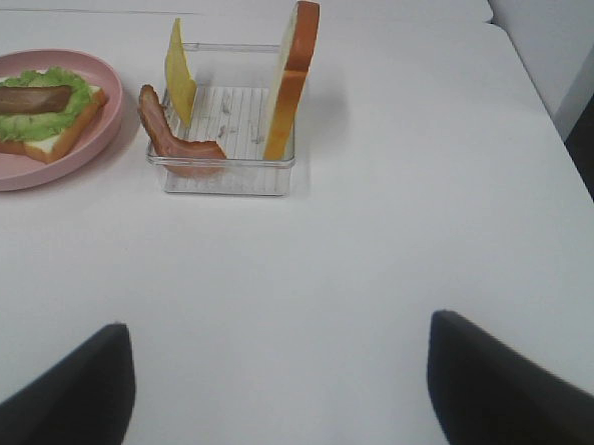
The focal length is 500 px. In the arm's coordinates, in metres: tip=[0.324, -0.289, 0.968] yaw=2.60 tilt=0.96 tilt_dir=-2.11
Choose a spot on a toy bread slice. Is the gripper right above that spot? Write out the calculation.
Toy bread slice: pixel (299, 40)
Where the gripper would land: below the image
Gap right in the image ≈ 0.028 m
Gap up in the image ≈ 0.309 m
Image right, in the arm's axes = (cos(yaw), sin(yaw)) = (cos(2.60), sin(2.60)) = (-0.857, 0.516)
Image up, in the arm's axes = (-sin(yaw), cos(yaw)) = (-0.516, -0.857)
Move = gap right · image right + gap up · image up = 0.028 · (-0.857, 0.516) + 0.309 · (-0.516, -0.857) = (-0.183, -0.250) m
Target = tip + move = (0.324, -0.289) + (-0.183, -0.250) = (0.141, -0.539) m
Distance to move = √((-0.183)² + (-0.250)²) = 0.310 m
Lined up (within 0.02 m)? 0.310 ≥ 0.02, so no
